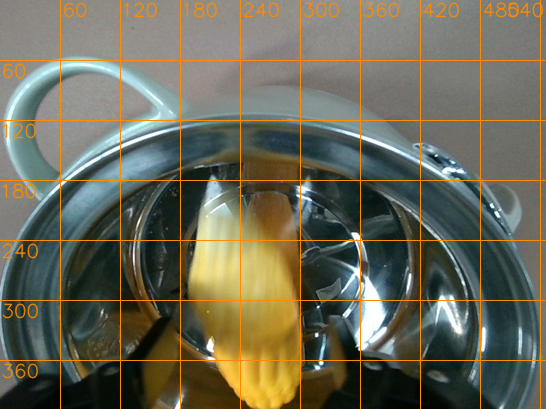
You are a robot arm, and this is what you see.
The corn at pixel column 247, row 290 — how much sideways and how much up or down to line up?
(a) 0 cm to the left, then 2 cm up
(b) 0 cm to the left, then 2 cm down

(a)

